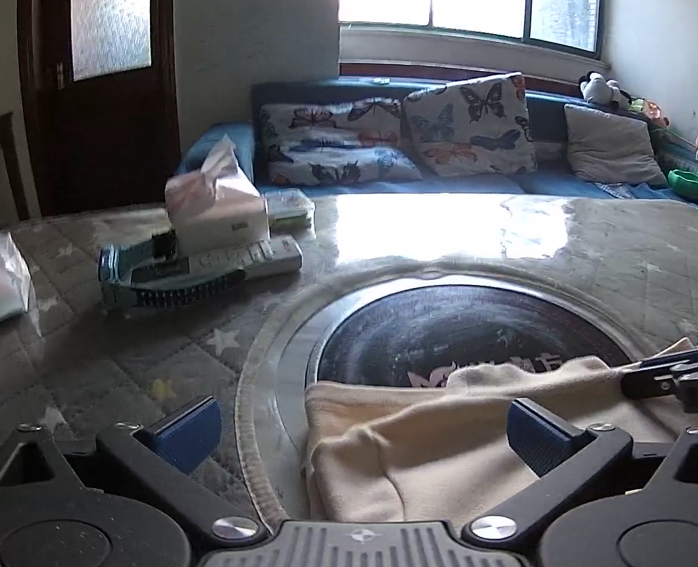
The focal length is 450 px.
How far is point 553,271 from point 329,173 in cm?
133.3

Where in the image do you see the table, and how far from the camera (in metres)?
(661, 244), 0.471 metres

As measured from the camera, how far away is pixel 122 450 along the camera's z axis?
0.079 meters

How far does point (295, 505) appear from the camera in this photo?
19.3cm

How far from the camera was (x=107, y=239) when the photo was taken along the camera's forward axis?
462mm

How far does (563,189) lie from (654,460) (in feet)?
6.373

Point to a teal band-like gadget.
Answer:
[153, 285]

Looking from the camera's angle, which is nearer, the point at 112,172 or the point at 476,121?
the point at 476,121

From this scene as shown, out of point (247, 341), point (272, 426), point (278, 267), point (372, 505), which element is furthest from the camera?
point (278, 267)

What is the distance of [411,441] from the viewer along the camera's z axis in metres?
0.211

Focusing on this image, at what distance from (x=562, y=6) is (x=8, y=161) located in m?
3.680

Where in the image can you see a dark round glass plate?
(470, 333)

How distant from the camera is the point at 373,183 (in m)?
1.654

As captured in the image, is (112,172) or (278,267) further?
(112,172)

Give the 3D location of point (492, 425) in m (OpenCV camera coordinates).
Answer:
(0.075, 0.075, 0.218)

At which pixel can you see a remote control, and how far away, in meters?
[249,256], 0.381 meters

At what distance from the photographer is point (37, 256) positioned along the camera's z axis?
0.426m

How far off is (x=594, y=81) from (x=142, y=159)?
8.322 ft

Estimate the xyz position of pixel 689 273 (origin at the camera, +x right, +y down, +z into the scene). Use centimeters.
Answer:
(39.2, -1.4, 40.3)

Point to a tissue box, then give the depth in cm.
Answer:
(219, 202), 39.0 cm

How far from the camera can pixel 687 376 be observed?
176mm

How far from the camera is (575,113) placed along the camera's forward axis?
1.991m

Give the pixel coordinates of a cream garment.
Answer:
(422,447)
